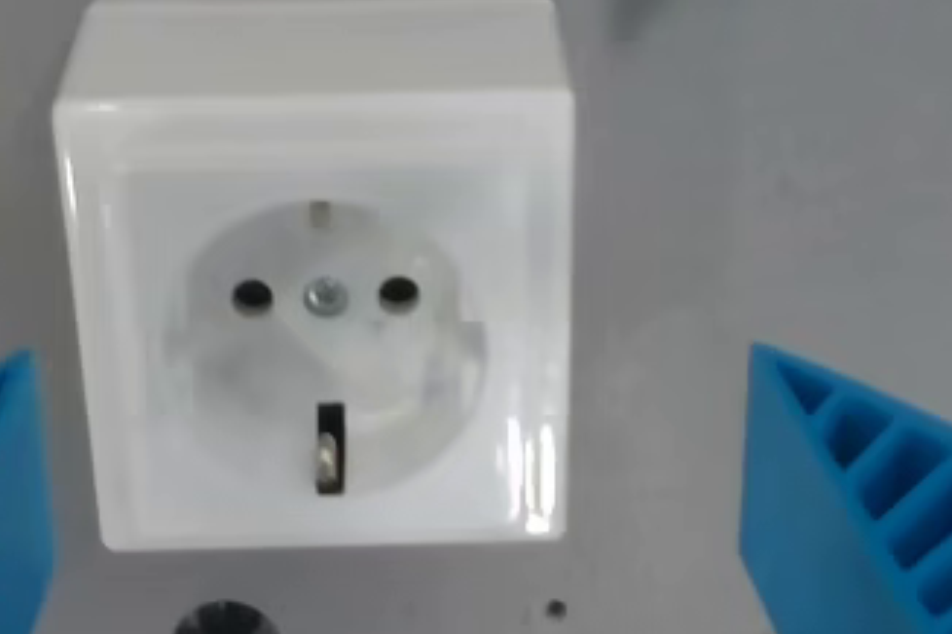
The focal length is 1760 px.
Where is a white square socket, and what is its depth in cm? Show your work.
Pixel: (316, 185)
Opposite edges: (75, 275), (571, 263)
Size in the image = sqrt((571 - 75)^2 + (275 - 263)^2) = 496 px
True size ≈ 6.0 cm
Depth = focal length * true size / size in the image = 1760 * 6.0 / 496 = 21.3 cm
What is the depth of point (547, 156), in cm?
20.7
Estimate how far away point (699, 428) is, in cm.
27.7
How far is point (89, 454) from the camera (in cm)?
27.8
